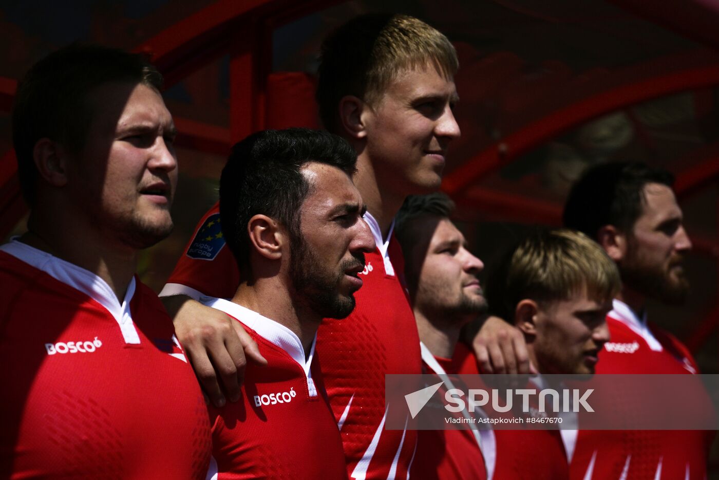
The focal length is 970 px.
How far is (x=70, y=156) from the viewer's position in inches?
91.7

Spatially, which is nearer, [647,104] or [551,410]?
[551,410]

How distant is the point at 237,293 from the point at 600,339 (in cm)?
196

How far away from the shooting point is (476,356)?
3822mm

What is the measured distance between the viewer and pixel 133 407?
2.19 metres

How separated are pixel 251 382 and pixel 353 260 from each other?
0.42 metres

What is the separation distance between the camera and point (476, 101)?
17.7ft

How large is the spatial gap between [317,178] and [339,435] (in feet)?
2.33

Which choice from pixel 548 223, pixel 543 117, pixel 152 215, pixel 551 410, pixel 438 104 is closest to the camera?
pixel 152 215

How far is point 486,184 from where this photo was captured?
6.38m

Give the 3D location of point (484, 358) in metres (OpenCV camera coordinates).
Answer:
(0.49, 0.46, 3.77)

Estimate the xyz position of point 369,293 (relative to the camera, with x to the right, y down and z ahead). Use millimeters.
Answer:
(30, 166, 3008)

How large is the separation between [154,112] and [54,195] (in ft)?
1.04

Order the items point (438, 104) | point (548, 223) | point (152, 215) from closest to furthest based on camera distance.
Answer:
point (152, 215)
point (438, 104)
point (548, 223)

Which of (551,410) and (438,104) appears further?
(551,410)

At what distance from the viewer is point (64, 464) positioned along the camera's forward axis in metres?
2.07

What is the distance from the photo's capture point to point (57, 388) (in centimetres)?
211

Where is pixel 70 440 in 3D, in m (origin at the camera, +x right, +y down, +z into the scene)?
(-0.62, 0.43, 2.08)

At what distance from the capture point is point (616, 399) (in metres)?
4.16

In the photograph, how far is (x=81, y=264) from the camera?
2318 millimetres

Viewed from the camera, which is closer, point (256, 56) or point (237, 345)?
point (237, 345)

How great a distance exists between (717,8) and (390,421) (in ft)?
6.35

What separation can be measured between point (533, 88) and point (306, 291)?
3.27m
